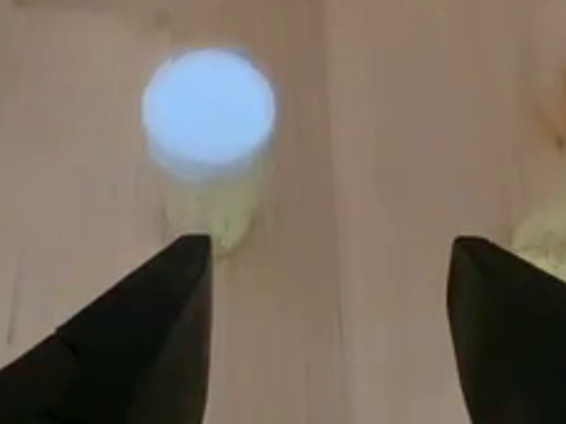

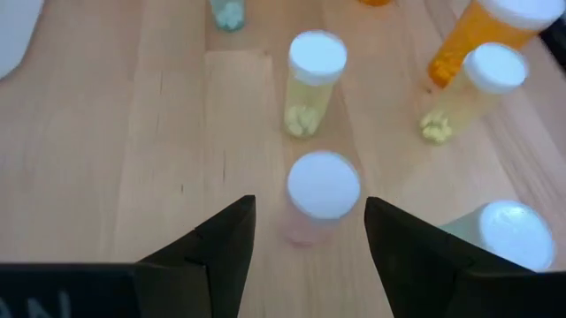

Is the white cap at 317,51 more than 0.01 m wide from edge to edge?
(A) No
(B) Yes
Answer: B
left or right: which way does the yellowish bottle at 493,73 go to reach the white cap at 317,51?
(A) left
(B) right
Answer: A
